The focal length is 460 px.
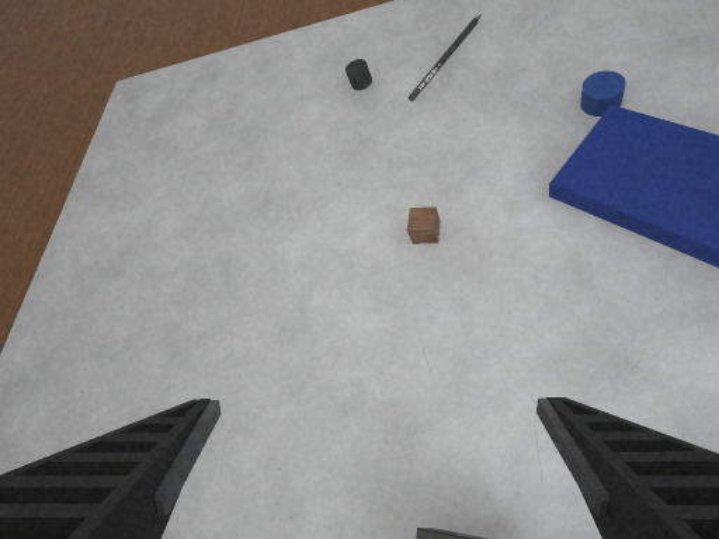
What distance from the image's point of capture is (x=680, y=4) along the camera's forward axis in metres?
0.474

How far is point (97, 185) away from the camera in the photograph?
64.9cm

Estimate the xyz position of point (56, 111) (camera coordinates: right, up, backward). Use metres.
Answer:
(-1.368, 0.714, -2.092)

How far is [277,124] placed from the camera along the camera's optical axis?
0.588 metres

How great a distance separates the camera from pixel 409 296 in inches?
16.35

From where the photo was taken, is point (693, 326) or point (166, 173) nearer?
point (693, 326)

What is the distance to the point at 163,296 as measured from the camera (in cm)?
51.0

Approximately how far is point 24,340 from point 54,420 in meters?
0.130

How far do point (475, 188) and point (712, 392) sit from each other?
0.804ft

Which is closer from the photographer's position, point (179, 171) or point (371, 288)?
point (371, 288)

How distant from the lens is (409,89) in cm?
54.2

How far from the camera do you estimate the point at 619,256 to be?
373 millimetres

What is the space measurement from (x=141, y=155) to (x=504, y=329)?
54.9 cm

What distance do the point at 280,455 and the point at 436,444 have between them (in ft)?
0.428

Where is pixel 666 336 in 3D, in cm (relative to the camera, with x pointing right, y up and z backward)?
(22.2, -4.8, -33.5)

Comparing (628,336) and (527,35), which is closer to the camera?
(628,336)

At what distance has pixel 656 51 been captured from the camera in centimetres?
45.6
